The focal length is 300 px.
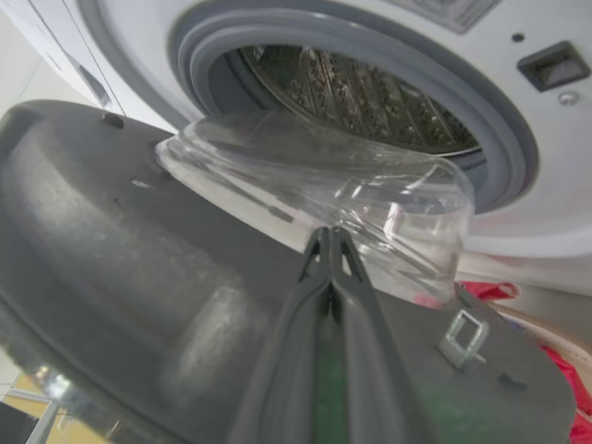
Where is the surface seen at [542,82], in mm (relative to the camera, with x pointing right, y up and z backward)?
(116, 66, -129)

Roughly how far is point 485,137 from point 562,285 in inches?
13.80

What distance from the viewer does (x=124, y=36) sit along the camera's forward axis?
0.255 m

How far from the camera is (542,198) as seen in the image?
226 millimetres

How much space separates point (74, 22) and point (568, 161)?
14.76 inches

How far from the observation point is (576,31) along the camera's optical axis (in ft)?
0.326

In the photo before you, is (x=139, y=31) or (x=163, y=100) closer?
(x=139, y=31)

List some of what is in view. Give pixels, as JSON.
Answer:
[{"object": "metal latch hook", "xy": [463, 337]}, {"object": "clear glass bowl", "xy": [333, 178]}, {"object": "steel drum", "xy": [365, 93]}]

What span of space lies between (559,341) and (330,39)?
18.10 inches

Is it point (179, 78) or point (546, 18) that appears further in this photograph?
point (179, 78)

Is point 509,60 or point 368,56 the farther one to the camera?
point 368,56

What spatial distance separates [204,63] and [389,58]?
157mm

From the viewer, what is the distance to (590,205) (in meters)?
0.203

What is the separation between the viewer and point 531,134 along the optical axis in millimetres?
166

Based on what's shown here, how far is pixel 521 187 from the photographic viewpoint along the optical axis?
0.224m

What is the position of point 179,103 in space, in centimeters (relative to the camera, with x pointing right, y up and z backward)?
(-13.2, 13.6, -35.7)

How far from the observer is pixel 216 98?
30.0cm

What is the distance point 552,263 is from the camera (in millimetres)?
314
